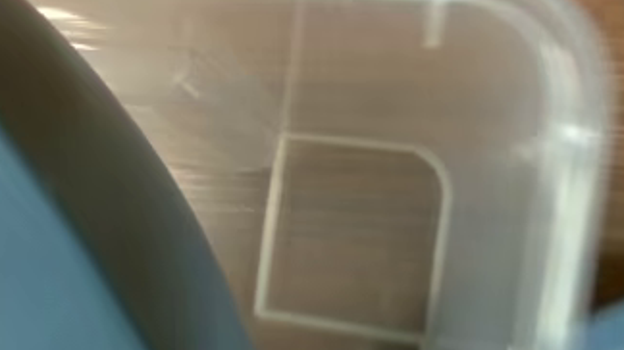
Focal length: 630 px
How far back from the lens is pixel (239, 97)? [cm] Roughly is fine. 27 cm
How much farther away does pixel (390, 33) sit than pixel (29, 283)? [cm] Roughly is fine. 15 cm
Along the viewing direction, how far away is pixel (91, 16)? [cm] Roughly is fine. 29 cm
So how far away from us is pixel (351, 331) in this picture? [cm] Roughly is fine. 25 cm
Along the viewing direction, how far away is pixel (463, 120)? [cm] Roughly is fine. 26 cm
distance camera pixel (511, 216)
[cm] Roughly is fine. 25 cm
